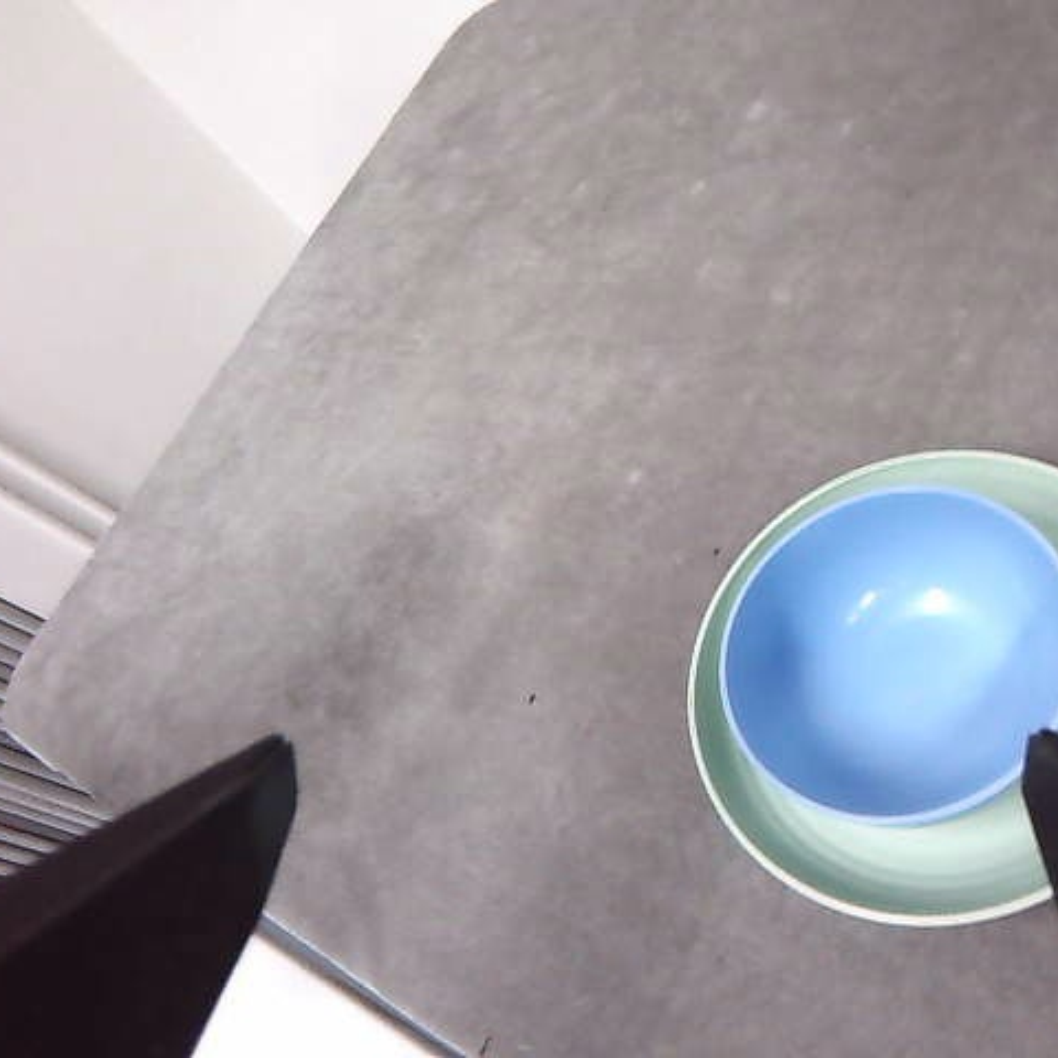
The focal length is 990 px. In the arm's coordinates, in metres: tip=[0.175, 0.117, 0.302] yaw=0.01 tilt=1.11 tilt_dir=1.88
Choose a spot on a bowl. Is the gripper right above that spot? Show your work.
Bowl: pixel (900, 649)
Spot straight below the gripper: right of the picture
Gap right in the picture ≈ -0.037 m
Gap up in the picture ≈ 0.166 m
Picture right, in the arm's axes = (cos(yaw), sin(yaw)) = (cos(0.01), sin(0.01)) = (1.000, 0.010)
Picture up, in the arm's axes = (-sin(yaw), cos(yaw)) = (-0.010, 1.000)
Move = gap right * picture right + gap up * picture up = -0.037 * (1.000, 0.010) + 0.166 * (-0.010, 1.000) = (-0.039, 0.166) m
New position = tip + move = (0.175, 0.117) + (-0.039, 0.166) = (0.136, 0.283) m
Length of the move = sqrt((-0.039)^2 + 0.166^2) = 0.171 m
Lined up (within 0.02 m)? 0.171 >= 0.02, so no
